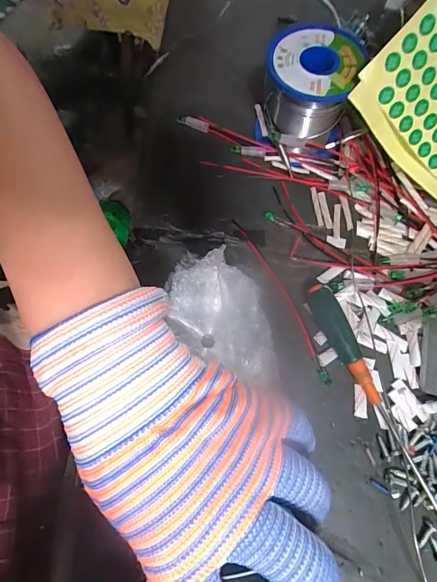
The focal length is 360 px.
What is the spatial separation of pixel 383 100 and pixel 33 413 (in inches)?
13.70

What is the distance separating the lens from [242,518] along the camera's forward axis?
13.3 centimetres

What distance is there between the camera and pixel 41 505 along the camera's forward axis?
0.857 ft

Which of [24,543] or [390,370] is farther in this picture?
[24,543]

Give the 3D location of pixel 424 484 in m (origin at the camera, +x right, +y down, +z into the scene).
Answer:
(0.114, 0.108, 0.198)

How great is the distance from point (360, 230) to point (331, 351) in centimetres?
9.4

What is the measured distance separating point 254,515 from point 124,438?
5.7 centimetres

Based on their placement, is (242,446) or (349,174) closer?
(242,446)

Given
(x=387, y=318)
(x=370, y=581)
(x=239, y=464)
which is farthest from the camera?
(x=387, y=318)

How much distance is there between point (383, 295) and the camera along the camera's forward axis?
0.24 metres

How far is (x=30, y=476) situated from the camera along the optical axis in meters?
0.27

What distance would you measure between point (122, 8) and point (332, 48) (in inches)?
32.19

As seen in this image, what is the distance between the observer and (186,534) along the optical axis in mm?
129

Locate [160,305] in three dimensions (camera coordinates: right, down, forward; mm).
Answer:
(-27, 7, 165)

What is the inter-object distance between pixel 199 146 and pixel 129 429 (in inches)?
8.89

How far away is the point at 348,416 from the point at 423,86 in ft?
0.69

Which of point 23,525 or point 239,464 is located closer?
point 239,464

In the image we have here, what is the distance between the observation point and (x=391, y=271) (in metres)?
0.24

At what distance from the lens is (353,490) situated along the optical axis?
199 millimetres

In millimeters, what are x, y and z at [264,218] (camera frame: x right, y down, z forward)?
(34, -53, 261)

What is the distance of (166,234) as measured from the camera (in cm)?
25.1

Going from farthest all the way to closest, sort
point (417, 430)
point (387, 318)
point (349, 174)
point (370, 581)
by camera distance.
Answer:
point (349, 174)
point (387, 318)
point (417, 430)
point (370, 581)

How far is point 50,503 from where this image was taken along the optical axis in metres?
0.26
